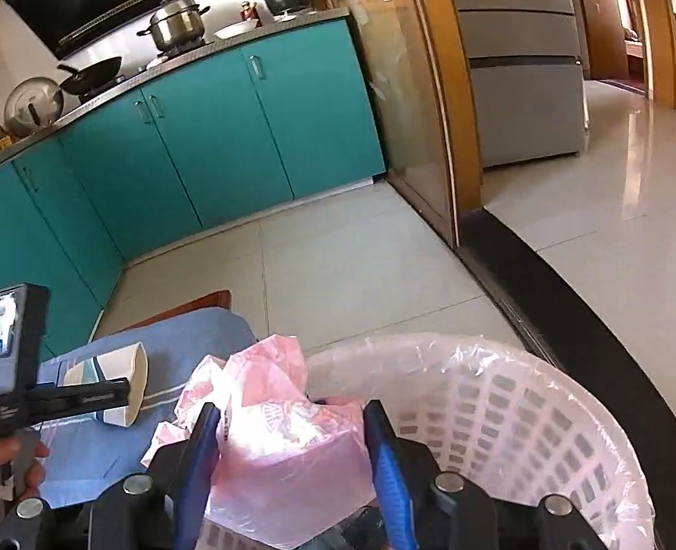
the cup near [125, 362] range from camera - 334 mm.
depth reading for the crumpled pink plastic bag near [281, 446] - 98 mm.
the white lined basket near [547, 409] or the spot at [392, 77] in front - The white lined basket near [547, 409].
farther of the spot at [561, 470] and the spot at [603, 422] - The spot at [561, 470].
